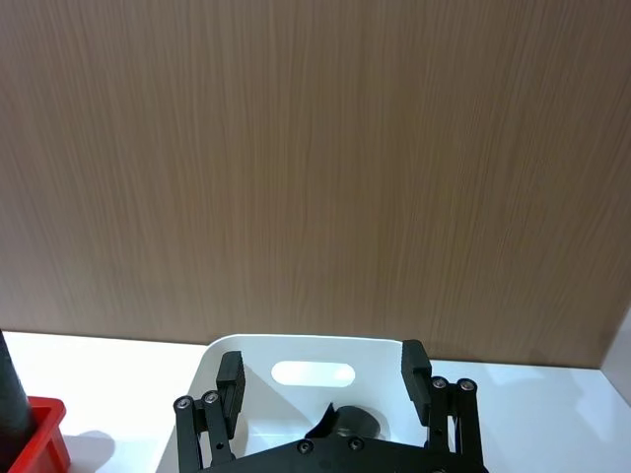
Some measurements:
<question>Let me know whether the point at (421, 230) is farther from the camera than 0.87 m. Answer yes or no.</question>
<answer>no</answer>
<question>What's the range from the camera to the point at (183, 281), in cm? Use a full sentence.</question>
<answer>The distance from the camera to the point at (183, 281) is 47.1 cm.</answer>
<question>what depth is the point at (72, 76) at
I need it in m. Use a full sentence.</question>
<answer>In camera coordinates, the point at (72, 76) has a depth of 0.369 m.</answer>
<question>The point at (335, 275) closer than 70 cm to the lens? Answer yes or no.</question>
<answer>yes</answer>
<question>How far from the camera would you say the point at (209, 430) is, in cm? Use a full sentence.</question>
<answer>The point at (209, 430) sits 12.8 cm from the camera.</answer>
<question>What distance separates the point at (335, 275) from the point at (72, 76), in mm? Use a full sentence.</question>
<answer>The vector from the point at (335, 275) to the point at (72, 76) has a length of 336 mm.</answer>
